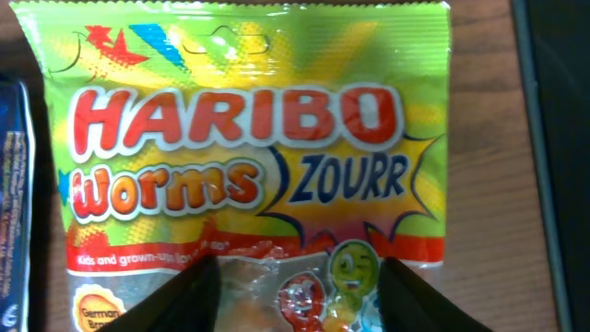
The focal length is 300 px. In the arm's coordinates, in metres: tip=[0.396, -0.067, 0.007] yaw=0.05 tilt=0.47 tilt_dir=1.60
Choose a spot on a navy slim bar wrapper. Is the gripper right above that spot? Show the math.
Navy slim bar wrapper: pixel (17, 138)
Where the gripper would land: (294, 272)
Gap right in the picture ≈ -0.094 m
Gap up in the picture ≈ 0.043 m
Picture right, in the arm's axes = (cos(yaw), sin(yaw)) = (cos(0.05), sin(0.05)) = (0.999, 0.050)
Picture up, in the arm's axes = (-sin(yaw), cos(yaw)) = (-0.050, 0.999)
Move = gap right * picture right + gap up * picture up = -0.094 * (0.999, 0.050) + 0.043 * (-0.050, 0.999) = (-0.096, 0.038) m
New position = tip + move = (0.396, -0.067) + (-0.096, 0.038) = (0.300, -0.029) m
Distance to move = sqrt((-0.096)^2 + 0.038^2) = 0.103 m
Lined up (within 0.02 m)? 0.103 >= 0.02, so no
